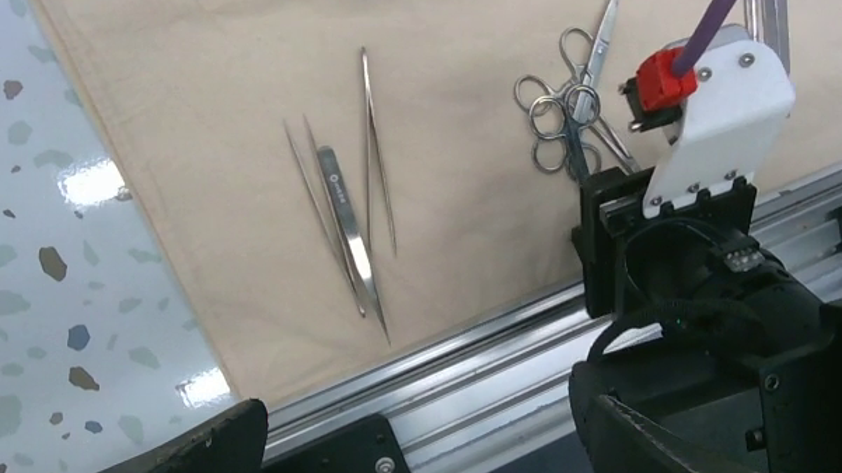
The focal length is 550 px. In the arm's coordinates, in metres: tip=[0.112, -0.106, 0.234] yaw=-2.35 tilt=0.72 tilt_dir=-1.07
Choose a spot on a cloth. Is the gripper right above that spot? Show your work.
Cloth: at (191, 62)
Going straight down, the gripper lands at: (359, 295)
Error right in the picture ≈ -0.095 m
Error up in the picture ≈ 0.141 m
Picture right, in the arm's axes = (cos(yaw), sin(yaw)) = (cos(-2.35), sin(-2.35)) = (-0.703, -0.711)
Picture up, in the arm's axes = (-sin(yaw), cos(yaw)) = (0.711, -0.703)
Move = error right × picture right + error up × picture up = -0.095 × (-0.703, -0.711) + 0.141 × (0.711, -0.703) = (0.167, -0.032) m
Goal = tip + move = (0.112, -0.106) + (0.167, -0.032) = (0.279, -0.138) m
Length of the move = √(0.167² + (-0.032)²) = 0.170 m
Lined up (within 0.02 m)? 0.170 ≥ 0.02, so no
